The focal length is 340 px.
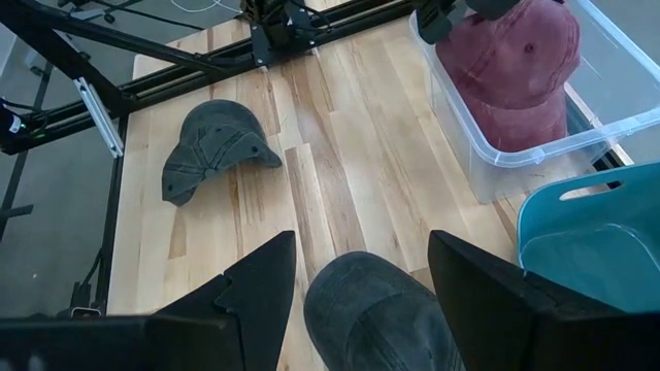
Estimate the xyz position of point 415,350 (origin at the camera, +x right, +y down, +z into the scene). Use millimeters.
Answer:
(73, 153, 306)

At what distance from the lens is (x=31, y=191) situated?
6.322 ft

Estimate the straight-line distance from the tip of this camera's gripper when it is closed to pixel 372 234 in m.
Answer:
0.36

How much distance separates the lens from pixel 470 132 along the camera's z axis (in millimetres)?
333

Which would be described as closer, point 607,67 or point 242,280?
point 242,280

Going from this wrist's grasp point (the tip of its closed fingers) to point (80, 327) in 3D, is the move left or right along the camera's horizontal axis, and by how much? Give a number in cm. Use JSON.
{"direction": "left", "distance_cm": 3.7}

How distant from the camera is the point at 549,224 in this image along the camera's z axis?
38.8 cm

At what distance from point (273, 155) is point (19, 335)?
1.647ft

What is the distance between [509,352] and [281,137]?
54.2 centimetres

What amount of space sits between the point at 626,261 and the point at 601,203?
0.08 m

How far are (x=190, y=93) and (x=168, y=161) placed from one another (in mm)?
246

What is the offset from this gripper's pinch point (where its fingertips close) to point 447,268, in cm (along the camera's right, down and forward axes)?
(2.0, 0.4, -1.9)

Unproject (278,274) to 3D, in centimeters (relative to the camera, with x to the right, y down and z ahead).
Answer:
(-1.4, 2.2, 8.2)

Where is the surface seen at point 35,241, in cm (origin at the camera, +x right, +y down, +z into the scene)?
(-158.7, 29.8, 174.1)

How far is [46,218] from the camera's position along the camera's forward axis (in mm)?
1799

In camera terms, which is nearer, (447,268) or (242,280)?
(242,280)

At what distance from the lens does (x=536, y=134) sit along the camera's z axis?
1.270 ft

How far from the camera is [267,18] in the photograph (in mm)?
612

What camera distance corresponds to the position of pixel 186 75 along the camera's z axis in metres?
0.70

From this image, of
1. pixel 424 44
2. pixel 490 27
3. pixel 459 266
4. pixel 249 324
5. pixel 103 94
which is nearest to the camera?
pixel 249 324

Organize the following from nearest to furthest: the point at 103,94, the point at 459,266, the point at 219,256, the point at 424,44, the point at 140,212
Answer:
the point at 459,266
the point at 424,44
the point at 219,256
the point at 140,212
the point at 103,94

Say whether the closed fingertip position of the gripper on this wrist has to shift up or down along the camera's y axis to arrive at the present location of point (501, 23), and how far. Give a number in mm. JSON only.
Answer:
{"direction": "up", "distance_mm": 179}

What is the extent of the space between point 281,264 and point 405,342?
0.900 ft

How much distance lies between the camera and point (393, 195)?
0.48 metres

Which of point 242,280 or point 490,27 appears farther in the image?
point 490,27

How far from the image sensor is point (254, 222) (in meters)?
0.51

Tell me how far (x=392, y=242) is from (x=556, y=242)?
19.7cm
